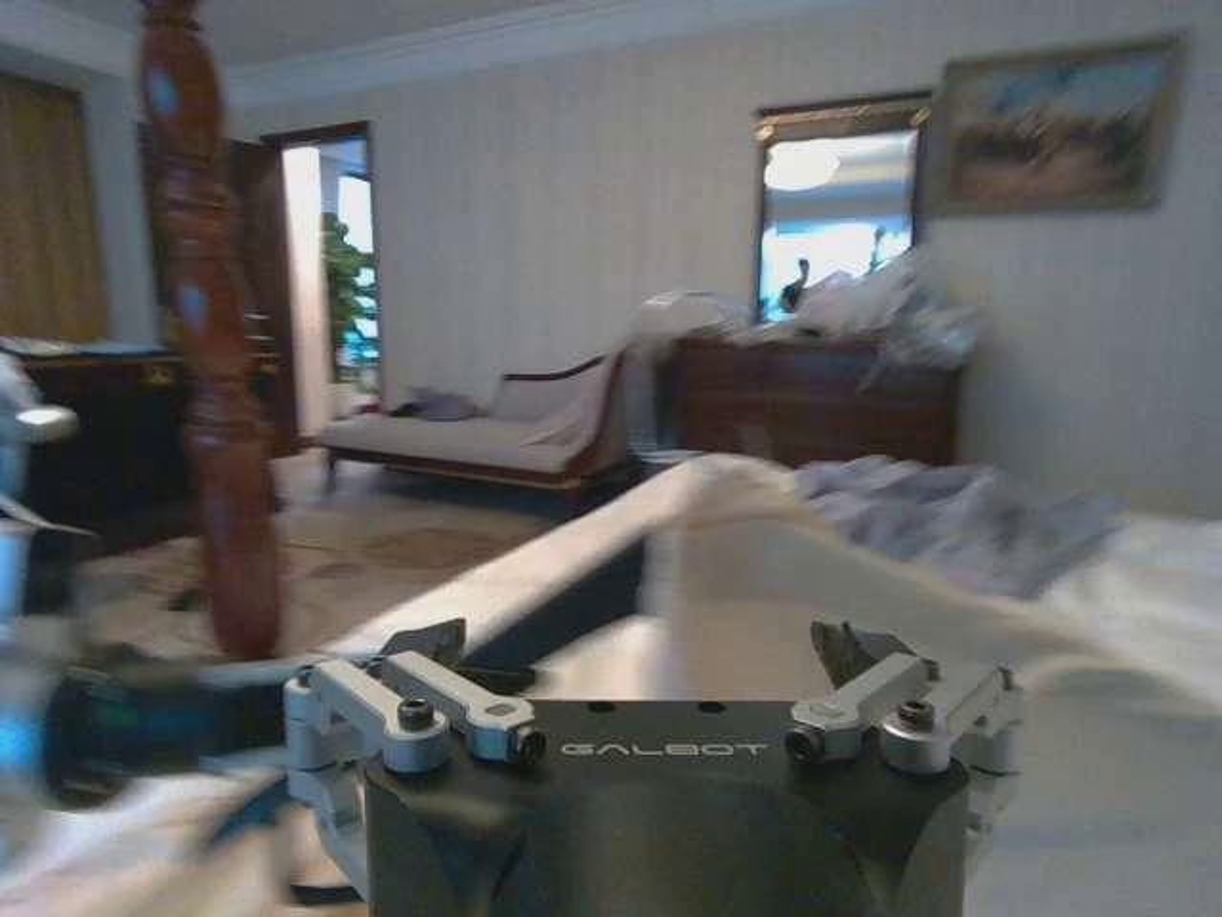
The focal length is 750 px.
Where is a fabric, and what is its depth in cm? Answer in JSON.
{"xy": [961, 520], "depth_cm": 105.8}
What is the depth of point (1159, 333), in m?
2.91
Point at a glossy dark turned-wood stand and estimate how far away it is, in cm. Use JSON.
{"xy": [226, 440], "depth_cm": 85.8}
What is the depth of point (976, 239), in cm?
313.6
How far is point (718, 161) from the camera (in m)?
3.56
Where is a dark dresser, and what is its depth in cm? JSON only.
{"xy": [791, 402], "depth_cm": 309.9}
